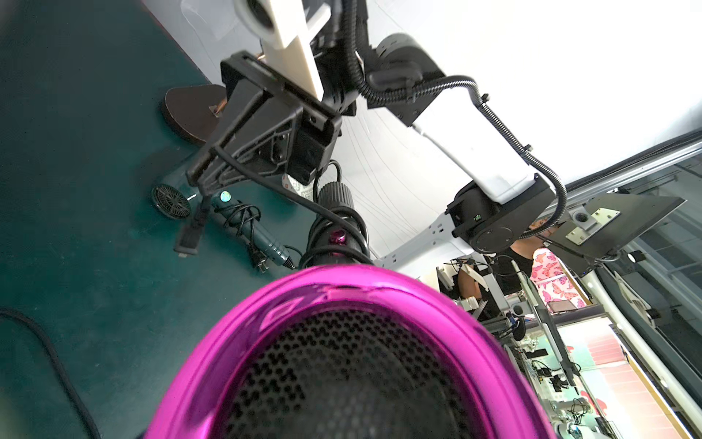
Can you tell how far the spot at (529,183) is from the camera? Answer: 0.332 metres.
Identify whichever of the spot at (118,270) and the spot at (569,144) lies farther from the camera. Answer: The spot at (569,144).
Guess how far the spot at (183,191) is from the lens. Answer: 0.341 metres.
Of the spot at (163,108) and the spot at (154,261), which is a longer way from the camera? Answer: The spot at (163,108).
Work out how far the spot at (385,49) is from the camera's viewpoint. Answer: 0.232 metres.
